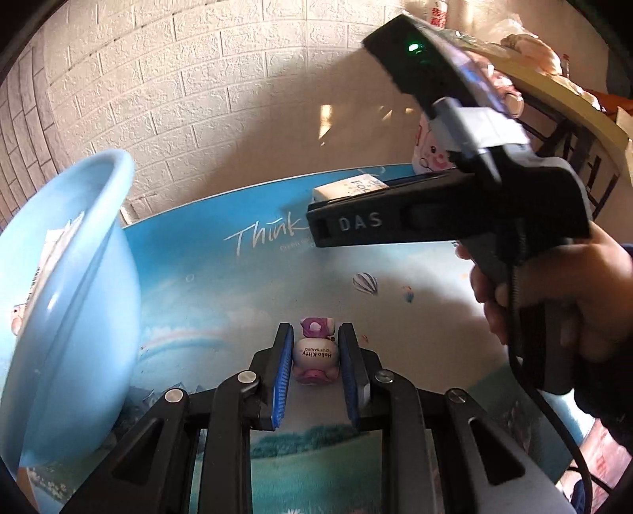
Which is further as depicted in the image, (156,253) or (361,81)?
(361,81)

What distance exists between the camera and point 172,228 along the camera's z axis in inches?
7.65

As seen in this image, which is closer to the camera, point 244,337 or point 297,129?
point 244,337

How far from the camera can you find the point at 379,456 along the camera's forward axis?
3.52 inches

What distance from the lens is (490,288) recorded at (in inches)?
4.08

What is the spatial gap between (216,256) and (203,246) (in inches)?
0.71

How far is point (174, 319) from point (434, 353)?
16.2 cm

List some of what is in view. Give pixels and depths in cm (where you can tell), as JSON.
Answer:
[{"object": "light blue basin", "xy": [59, 301]}, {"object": "small pink-and-white Hello Kitty bottle", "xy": [315, 356], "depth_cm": 10.6}]

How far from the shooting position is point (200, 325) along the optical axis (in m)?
0.135

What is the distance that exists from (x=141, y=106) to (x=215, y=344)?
0.607m

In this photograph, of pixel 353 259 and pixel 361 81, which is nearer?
pixel 353 259

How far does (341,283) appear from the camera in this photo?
157mm

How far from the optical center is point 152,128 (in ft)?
1.391

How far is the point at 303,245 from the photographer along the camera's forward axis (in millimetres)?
178

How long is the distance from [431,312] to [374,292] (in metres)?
0.041

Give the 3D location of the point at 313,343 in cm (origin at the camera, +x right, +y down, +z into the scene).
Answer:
(-0.1, 3.5, 10.9)

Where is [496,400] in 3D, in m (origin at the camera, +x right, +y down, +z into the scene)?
(0.108, 0.079, 0.100)

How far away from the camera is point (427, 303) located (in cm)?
14.6
